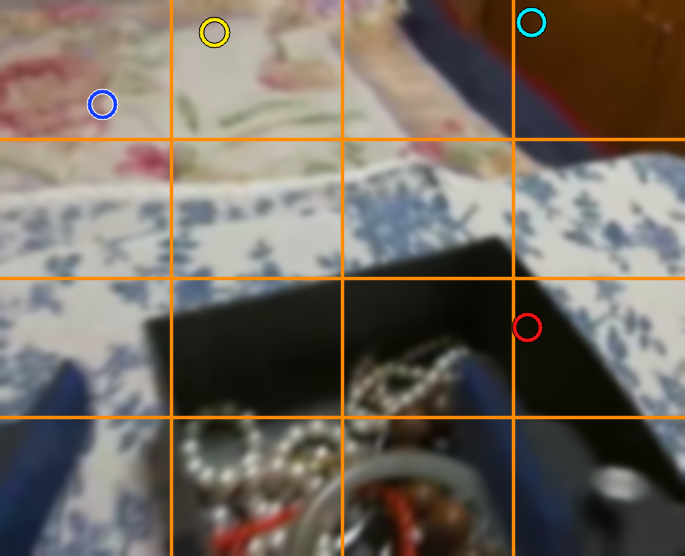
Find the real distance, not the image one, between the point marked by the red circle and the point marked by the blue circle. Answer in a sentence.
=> The point marked by the red circle and the point marked by the blue circle sit about 83.9 cm from each other.
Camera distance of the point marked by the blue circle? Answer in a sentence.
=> The camera is separated from the point marked by the blue circle by 85.7 cm.
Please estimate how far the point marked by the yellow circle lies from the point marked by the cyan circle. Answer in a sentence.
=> As the crow flies, the point marked by the yellow circle to the point marked by the cyan circle is 100.5 cm.
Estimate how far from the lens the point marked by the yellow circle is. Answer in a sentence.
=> The camera sees the point marked by the yellow circle at a depth of 107.5 cm.
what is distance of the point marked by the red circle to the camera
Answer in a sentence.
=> As far as I can tell, the point marked by the red circle is 20.5 cm from the camera.
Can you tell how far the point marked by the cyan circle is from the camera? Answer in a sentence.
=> The depth of the point marked by the cyan circle is 159.4 cm.
